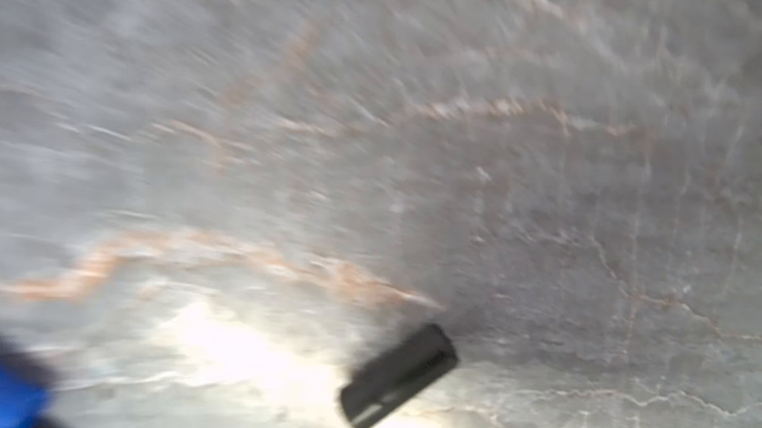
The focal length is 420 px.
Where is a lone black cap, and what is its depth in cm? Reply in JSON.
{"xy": [398, 376], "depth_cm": 11.4}
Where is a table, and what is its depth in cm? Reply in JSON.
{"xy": [734, 231], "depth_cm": 11.6}
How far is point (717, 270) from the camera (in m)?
0.118
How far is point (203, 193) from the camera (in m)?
0.115
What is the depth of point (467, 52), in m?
0.107
